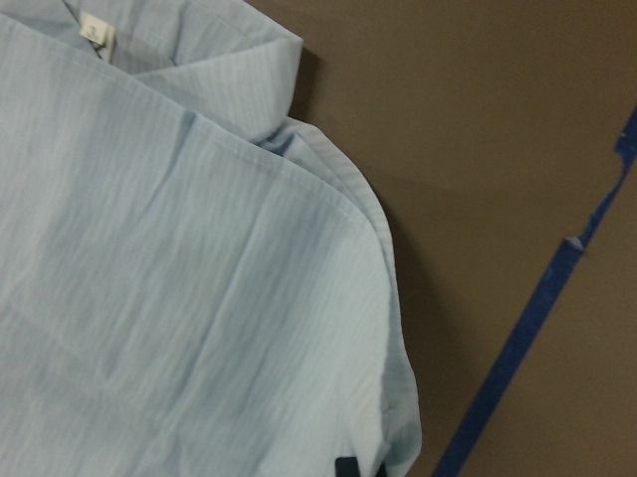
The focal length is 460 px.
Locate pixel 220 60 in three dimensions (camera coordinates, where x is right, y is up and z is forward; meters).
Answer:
(-0.051, 0.091, 0.235)

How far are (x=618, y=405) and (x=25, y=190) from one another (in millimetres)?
328

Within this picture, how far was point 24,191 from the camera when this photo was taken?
268mm

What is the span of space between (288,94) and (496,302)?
140 millimetres

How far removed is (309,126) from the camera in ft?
0.74

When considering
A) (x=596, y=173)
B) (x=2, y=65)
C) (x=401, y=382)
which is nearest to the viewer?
(x=401, y=382)

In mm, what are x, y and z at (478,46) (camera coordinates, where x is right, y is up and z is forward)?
(72, 87, 209)

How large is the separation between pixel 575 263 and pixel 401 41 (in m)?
0.13

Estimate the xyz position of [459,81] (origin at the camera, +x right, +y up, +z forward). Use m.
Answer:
(0.064, 0.072, 0.212)

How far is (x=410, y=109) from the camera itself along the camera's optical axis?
217 millimetres

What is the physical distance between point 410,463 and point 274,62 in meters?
0.19

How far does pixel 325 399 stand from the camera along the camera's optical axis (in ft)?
0.73

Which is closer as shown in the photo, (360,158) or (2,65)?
(360,158)

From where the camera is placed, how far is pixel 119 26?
0.807 ft

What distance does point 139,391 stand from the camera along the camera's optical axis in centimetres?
25.5

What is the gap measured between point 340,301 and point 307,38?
13.1 centimetres

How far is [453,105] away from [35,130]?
0.23 meters

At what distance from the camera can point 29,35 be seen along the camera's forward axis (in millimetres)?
259

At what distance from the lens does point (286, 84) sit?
22.6 cm

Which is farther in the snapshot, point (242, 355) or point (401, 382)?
point (242, 355)

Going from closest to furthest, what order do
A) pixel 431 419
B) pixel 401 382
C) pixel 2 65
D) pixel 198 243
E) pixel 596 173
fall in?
pixel 401 382
pixel 596 173
pixel 431 419
pixel 198 243
pixel 2 65

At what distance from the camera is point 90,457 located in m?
0.27

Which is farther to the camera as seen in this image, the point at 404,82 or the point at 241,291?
the point at 241,291
